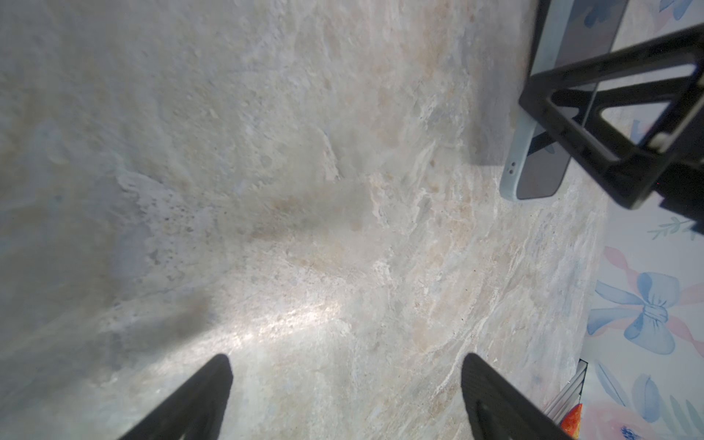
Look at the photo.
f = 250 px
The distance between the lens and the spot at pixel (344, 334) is 152 mm.
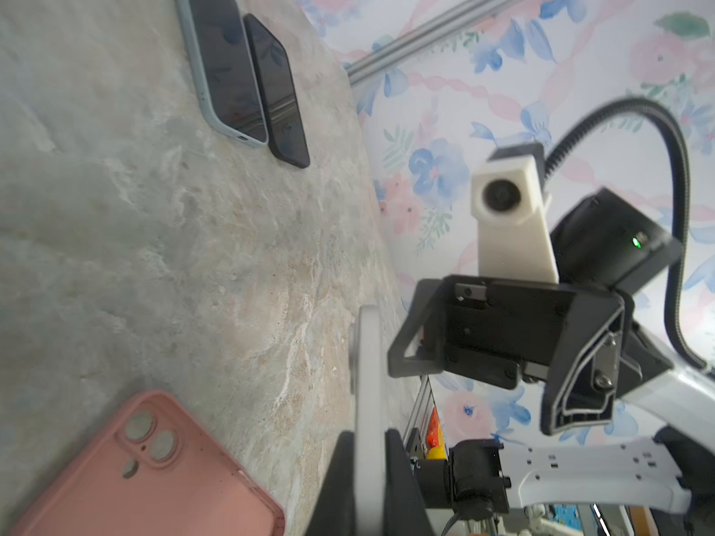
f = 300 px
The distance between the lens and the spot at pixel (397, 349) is 168 mm.
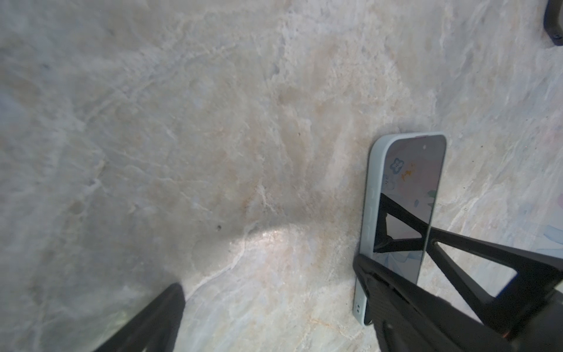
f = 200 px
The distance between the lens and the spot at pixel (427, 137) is 140 mm.
